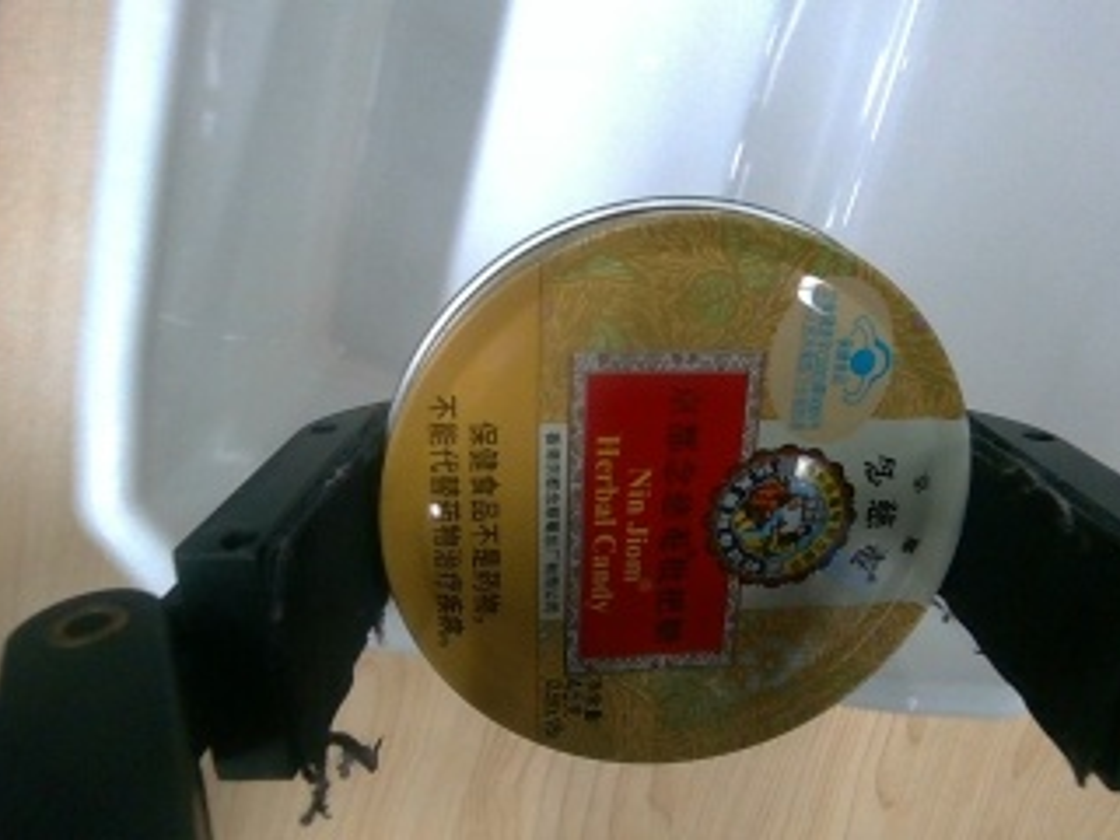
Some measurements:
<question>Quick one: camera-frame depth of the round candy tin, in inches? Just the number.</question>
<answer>3.3</answer>
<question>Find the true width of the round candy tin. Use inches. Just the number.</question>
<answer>2.6</answer>
